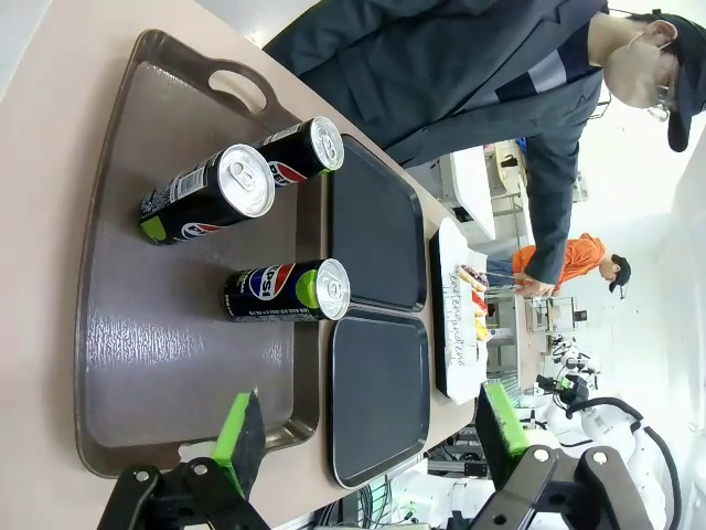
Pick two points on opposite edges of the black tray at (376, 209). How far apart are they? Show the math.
True span ~ 26.4 cm
Edges: (375, 157), (380, 306)
Span in the image = sqrt((380 - 375)**2 + (306 - 157)**2) = 149 px
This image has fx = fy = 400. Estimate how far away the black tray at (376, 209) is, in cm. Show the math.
Depth = focal length * true span / span in the image = 400 * 26.4 / 149 = 70.9 cm
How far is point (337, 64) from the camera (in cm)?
66.5
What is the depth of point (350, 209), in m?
0.611
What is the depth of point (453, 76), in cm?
61.0
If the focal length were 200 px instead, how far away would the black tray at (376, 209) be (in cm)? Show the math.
Depth = focal length * true span / span in the image = 200 * 26.4 / 149 = 35.4 cm
